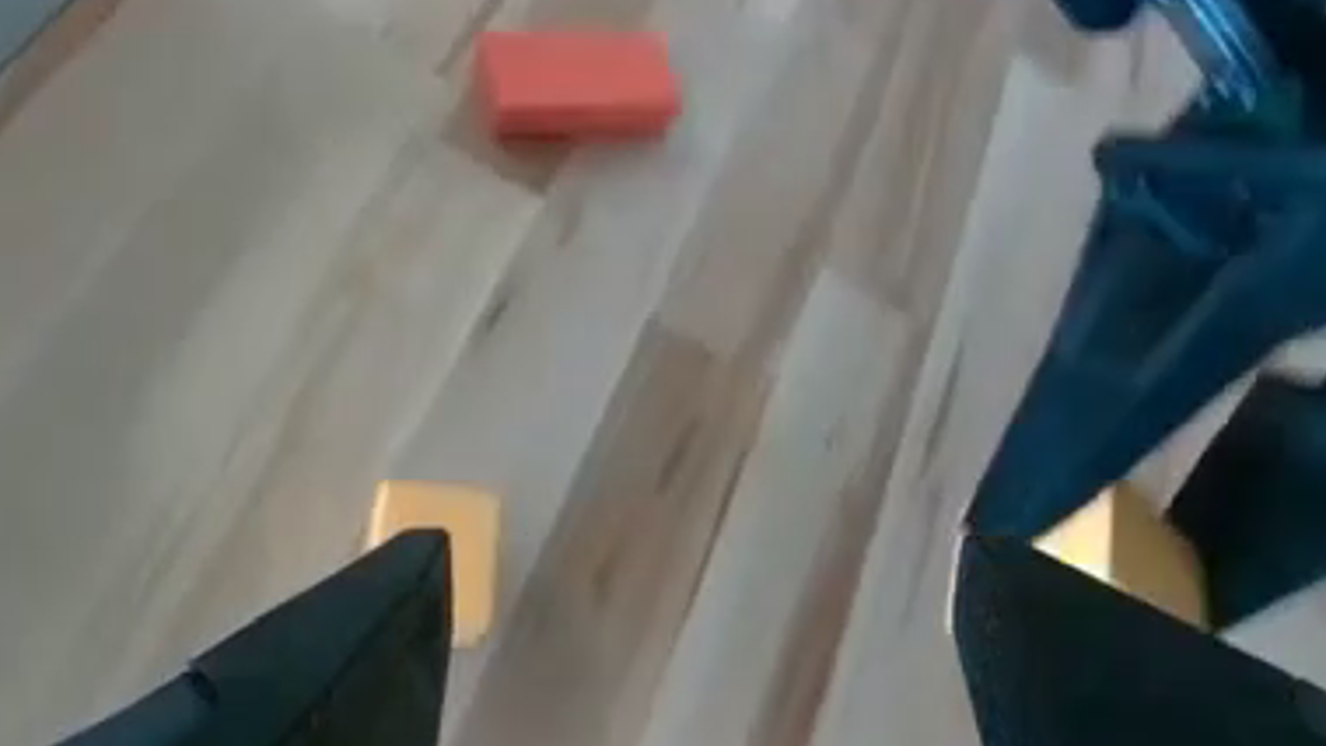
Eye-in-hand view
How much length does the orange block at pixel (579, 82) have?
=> 63mm
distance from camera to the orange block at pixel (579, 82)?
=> 346mm
